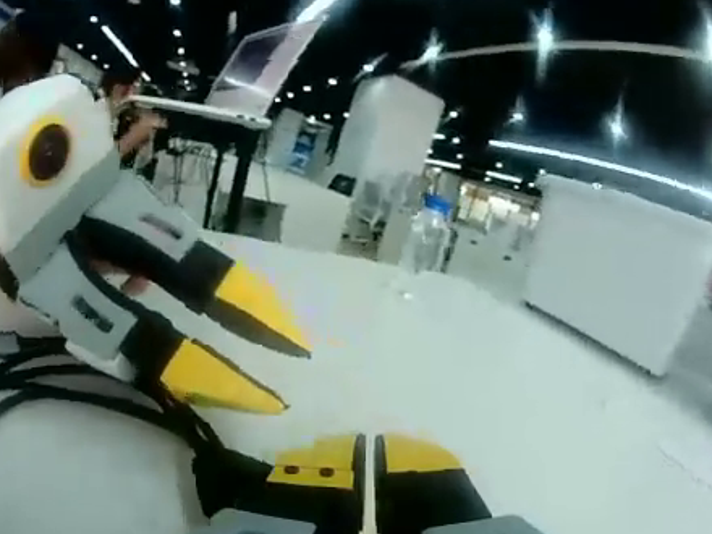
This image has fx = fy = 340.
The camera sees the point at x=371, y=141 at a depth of 4454 mm.
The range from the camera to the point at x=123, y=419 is 125 mm.
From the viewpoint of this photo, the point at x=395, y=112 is 4451 mm away.
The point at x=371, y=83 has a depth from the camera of 4537 mm.
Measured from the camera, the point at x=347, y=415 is 193 mm away.
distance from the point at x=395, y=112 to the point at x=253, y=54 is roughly 4207 mm
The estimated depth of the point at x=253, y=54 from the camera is 672 mm.
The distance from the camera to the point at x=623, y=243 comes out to 463 mm.
